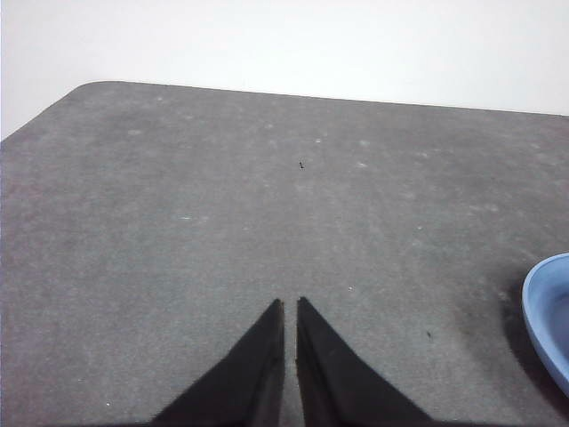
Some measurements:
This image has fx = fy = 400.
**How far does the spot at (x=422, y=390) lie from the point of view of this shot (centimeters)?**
Its depth is about 24.1 cm.

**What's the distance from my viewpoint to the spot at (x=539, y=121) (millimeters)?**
717 mm or so.

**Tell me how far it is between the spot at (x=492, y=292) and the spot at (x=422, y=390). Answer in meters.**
Best guess: 0.121 m.

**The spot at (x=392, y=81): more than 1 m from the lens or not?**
no

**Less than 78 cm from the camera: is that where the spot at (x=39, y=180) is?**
yes

